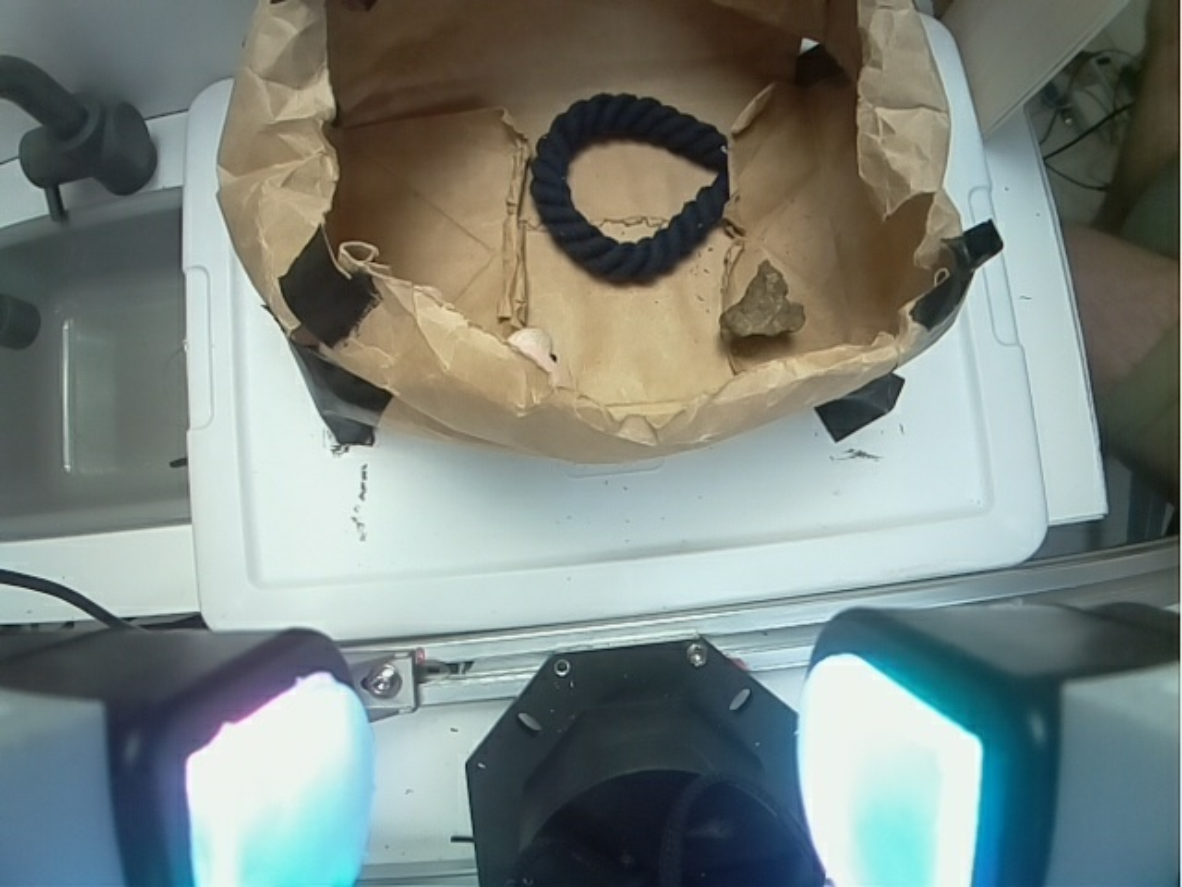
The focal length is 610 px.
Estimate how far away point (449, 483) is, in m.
0.284
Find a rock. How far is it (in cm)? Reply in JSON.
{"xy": [761, 305], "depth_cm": 25.9}
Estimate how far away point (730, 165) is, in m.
0.276
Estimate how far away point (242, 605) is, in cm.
28.3
